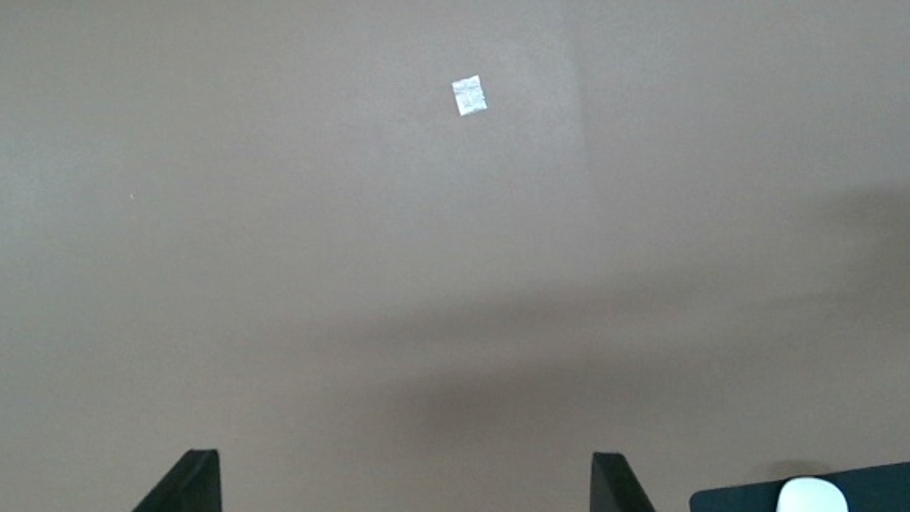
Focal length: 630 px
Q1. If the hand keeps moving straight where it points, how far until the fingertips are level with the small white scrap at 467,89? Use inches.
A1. 15.3 inches

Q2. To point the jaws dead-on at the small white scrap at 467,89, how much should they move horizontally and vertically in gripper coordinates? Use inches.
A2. 1.1 inches right and 5.9 inches up

